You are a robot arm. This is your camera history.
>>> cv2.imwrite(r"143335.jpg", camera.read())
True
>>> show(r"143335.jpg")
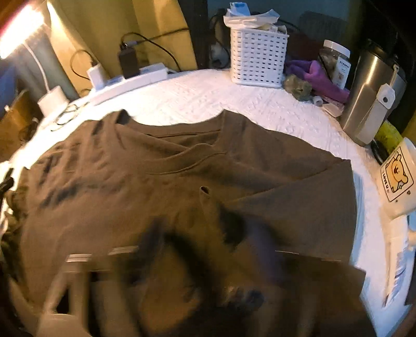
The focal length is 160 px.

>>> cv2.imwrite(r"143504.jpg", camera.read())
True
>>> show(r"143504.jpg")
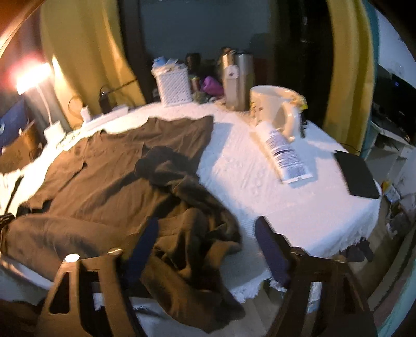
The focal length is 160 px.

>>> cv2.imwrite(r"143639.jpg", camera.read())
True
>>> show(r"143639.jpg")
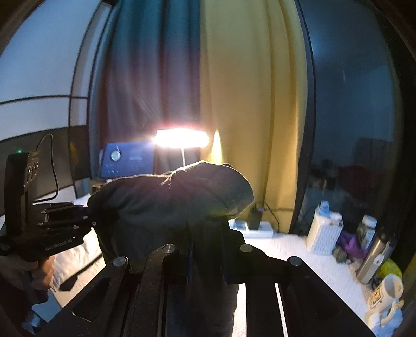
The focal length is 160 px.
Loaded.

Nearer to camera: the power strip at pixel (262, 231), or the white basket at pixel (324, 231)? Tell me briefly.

That's the white basket.

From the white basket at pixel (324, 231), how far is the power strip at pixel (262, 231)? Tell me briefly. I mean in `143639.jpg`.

Roughly 21.3 centimeters.

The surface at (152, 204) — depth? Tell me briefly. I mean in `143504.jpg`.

Depth: 18.8 centimeters.

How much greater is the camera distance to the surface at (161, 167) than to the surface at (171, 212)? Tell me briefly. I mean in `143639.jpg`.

By about 48.5 centimeters.

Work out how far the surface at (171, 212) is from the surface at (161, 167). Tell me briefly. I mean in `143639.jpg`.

51.1 centimeters or so.

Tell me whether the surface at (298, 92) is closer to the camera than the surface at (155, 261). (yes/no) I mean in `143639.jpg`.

No.

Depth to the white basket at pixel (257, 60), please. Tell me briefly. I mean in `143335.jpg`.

It's 20.8 centimeters away.

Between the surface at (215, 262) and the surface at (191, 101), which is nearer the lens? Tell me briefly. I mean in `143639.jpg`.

The surface at (215, 262) is nearer.

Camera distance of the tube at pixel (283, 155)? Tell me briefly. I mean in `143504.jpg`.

It's roughly 20.6 centimeters from the lens.

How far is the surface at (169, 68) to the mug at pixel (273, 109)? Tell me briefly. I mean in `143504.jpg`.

Straight line: 32.6 centimeters.

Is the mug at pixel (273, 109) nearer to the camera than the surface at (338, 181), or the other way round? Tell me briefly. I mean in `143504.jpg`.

The surface at (338, 181).

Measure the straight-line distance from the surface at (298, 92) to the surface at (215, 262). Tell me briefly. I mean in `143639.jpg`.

I'd say 43.1 centimeters.

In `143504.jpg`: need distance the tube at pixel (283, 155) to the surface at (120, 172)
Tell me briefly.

Straight line: 25.4 centimeters.

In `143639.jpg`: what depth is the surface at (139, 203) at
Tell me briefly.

Approximately 13.0 centimeters.

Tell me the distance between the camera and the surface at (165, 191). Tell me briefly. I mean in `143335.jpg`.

It's 14.1 centimeters away.

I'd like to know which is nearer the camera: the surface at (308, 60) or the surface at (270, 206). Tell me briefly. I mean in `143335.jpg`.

The surface at (270, 206) sits closer.

